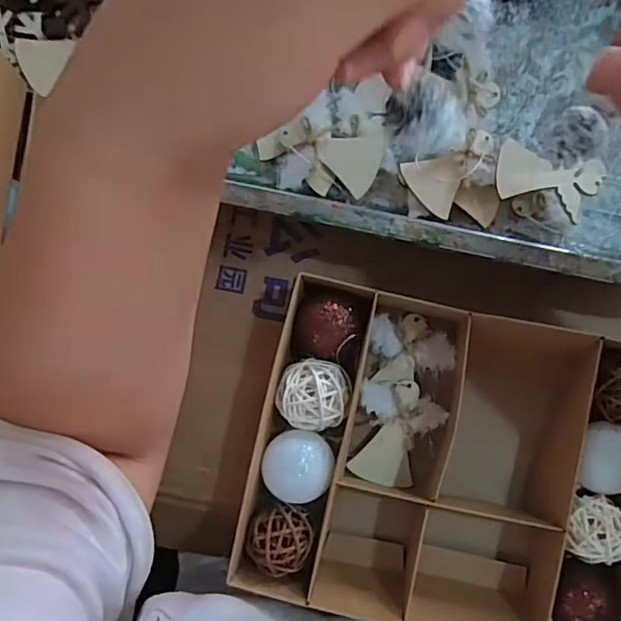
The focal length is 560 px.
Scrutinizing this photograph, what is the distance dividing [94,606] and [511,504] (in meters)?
0.217

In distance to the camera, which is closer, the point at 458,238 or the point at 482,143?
the point at 458,238

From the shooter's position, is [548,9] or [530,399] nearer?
[530,399]

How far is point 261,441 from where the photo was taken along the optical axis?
0.291 metres

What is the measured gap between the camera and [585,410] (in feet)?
0.896

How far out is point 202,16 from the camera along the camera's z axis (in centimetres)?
14.0

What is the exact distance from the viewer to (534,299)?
0.318m

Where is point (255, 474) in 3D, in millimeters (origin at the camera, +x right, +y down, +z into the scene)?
(-27, 85, 288)

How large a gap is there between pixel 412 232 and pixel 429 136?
105 millimetres

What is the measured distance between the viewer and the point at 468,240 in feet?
0.922

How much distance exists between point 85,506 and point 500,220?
261 millimetres

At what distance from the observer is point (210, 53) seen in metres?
0.146

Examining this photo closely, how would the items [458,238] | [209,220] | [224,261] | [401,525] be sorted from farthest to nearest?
[224,261] → [401,525] → [458,238] → [209,220]

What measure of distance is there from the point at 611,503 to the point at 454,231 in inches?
6.43

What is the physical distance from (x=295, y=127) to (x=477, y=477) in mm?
231

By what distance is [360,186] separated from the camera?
0.329 meters

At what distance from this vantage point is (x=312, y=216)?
291mm

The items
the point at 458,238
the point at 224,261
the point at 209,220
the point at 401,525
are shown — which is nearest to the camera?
the point at 209,220

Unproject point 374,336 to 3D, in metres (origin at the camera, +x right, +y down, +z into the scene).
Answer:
(0.038, 0.015, 0.317)

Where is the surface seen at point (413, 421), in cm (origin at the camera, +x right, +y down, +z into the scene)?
(5.9, 6.3, 30.6)

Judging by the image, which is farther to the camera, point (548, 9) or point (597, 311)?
point (548, 9)

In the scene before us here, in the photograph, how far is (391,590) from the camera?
297 millimetres
